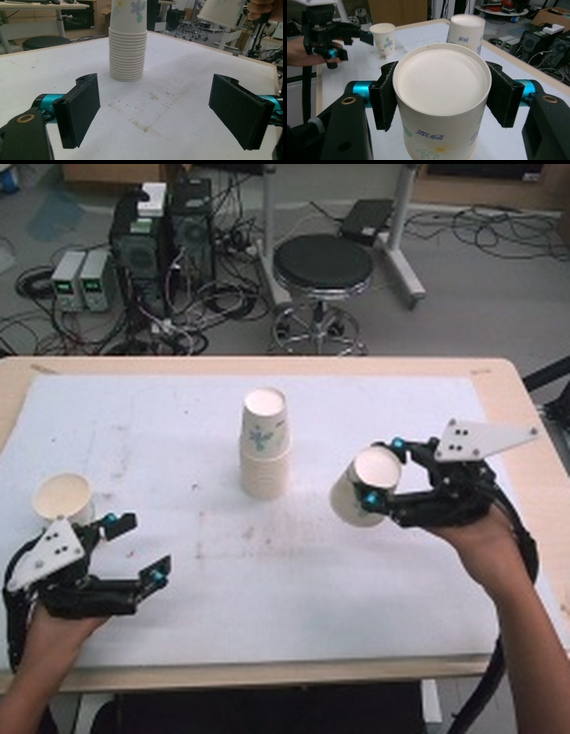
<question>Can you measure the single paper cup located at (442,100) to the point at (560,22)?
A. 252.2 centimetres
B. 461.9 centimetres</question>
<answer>A. 252.2 centimetres</answer>
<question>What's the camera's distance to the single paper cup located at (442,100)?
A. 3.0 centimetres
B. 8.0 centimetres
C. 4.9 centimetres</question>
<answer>B. 8.0 centimetres</answer>
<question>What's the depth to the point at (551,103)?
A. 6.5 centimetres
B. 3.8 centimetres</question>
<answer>A. 6.5 centimetres</answer>
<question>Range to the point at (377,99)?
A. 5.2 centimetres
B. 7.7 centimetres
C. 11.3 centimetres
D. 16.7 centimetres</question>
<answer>B. 7.7 centimetres</answer>
